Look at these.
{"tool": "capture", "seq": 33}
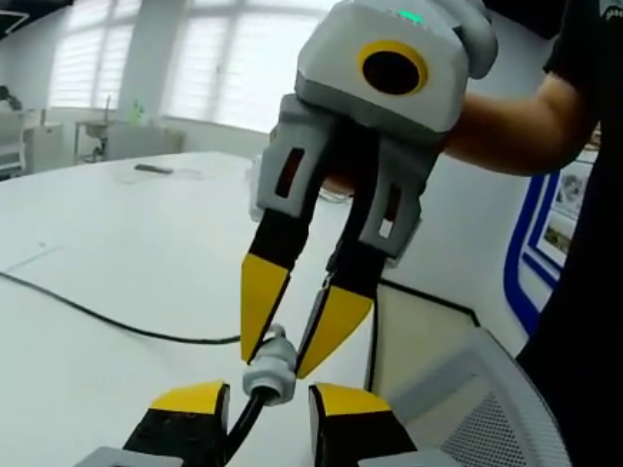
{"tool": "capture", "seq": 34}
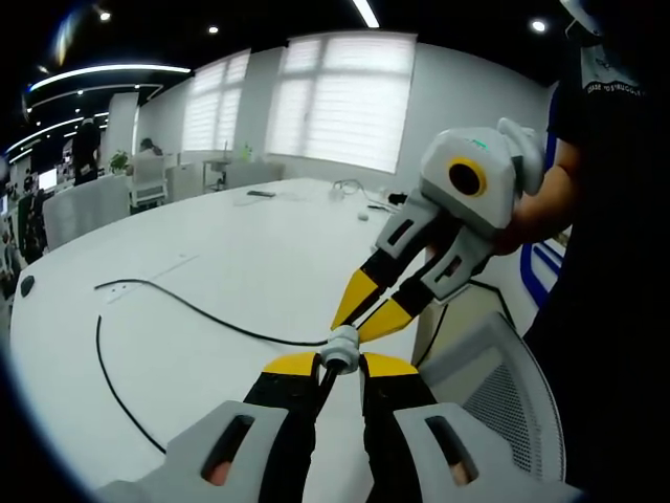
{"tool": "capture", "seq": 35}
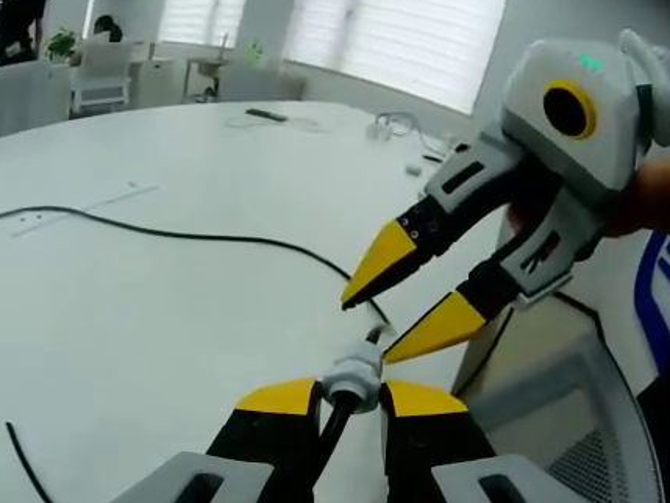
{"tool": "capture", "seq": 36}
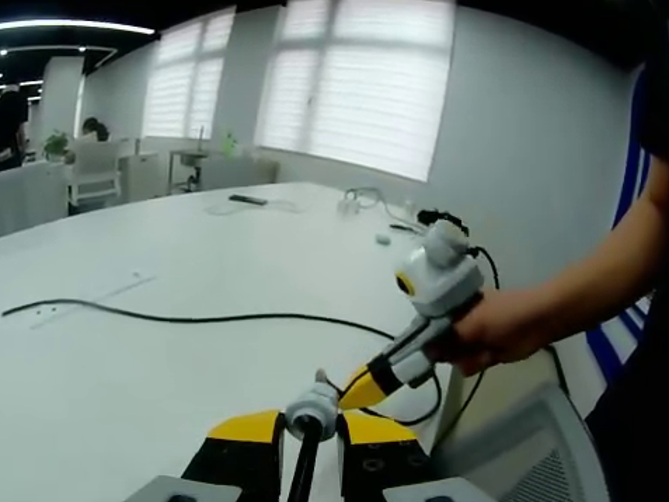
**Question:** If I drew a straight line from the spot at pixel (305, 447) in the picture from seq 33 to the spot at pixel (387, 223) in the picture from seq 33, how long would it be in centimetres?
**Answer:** 24.8

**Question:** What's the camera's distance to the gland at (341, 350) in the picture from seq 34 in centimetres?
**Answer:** 10.6

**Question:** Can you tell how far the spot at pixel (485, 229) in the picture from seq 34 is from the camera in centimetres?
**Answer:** 13.6

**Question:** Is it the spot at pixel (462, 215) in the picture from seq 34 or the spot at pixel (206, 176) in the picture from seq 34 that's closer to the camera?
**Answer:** spot at pixel (462, 215) in the picture from seq 34

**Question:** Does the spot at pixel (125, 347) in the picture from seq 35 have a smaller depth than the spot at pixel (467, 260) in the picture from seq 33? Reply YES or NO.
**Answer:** YES

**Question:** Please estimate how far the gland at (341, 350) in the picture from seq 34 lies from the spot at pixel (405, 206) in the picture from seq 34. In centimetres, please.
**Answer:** 12.5

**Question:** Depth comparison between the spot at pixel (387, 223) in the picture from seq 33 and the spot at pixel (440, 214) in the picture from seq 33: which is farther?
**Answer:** spot at pixel (440, 214) in the picture from seq 33

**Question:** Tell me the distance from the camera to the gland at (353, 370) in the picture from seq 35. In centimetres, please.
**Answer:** 11.3

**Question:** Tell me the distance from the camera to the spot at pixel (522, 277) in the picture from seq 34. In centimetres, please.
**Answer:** 157.2

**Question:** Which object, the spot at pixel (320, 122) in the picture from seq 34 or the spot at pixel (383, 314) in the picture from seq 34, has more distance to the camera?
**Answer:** spot at pixel (320, 122) in the picture from seq 34

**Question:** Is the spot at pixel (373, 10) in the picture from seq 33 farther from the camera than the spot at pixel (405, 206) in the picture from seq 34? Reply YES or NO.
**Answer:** NO

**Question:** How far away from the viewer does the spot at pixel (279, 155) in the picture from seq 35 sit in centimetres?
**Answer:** 84.6

